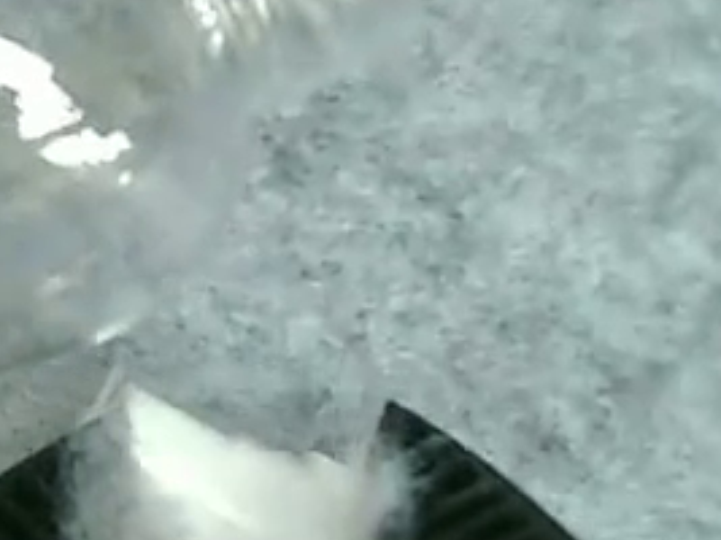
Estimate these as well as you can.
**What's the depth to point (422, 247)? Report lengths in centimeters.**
12.7cm

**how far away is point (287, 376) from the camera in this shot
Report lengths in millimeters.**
134mm

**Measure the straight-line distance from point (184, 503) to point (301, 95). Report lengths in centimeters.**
4.1cm

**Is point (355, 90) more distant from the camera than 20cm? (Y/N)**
N

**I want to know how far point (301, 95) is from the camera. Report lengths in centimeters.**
11.8cm

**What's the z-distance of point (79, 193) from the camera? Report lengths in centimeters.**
12.2cm

